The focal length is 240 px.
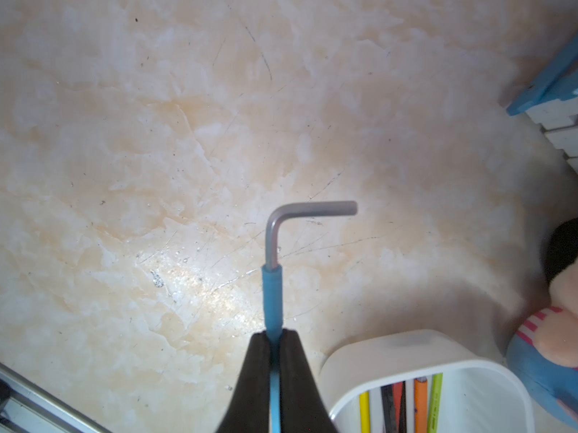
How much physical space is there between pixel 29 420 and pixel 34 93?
300mm

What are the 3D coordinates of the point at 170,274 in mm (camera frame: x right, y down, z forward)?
(-116, 52, 228)

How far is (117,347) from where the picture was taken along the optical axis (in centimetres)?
23.0

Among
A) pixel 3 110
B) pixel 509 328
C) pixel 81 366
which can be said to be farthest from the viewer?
pixel 509 328

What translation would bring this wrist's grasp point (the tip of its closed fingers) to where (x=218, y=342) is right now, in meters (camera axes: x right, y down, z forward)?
(-0.064, 0.068, 0.144)

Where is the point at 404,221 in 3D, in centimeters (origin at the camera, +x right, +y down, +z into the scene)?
(10.9, 0.4, 24.4)

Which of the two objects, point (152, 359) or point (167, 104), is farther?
point (152, 359)

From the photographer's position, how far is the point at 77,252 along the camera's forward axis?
8.55 inches

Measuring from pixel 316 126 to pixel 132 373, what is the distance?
0.292 metres

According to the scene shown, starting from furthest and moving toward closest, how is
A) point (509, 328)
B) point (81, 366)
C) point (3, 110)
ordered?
point (509, 328)
point (81, 366)
point (3, 110)

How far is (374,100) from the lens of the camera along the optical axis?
0.756ft

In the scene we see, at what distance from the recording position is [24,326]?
0.219 m

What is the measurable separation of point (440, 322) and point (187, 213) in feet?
0.881

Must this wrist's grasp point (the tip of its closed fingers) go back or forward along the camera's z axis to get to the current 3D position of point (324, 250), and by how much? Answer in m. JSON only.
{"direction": "forward", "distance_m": 0.144}

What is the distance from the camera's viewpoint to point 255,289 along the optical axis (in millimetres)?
237

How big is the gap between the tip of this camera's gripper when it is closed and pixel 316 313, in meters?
0.158

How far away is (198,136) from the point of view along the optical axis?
218 mm

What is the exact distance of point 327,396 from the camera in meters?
0.211

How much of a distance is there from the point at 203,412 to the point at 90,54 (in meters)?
0.339

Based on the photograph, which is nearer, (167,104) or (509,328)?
(167,104)

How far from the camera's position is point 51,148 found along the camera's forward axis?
20.6 cm

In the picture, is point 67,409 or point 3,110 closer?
point 3,110

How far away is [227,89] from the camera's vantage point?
217 mm

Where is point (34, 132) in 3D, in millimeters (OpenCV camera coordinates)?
(-233, -72, 203)

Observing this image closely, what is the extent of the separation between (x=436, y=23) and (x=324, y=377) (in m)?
0.322

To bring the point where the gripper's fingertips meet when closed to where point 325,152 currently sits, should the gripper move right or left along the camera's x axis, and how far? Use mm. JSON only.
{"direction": "right", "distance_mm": 40}

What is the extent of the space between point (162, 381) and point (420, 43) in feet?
1.285
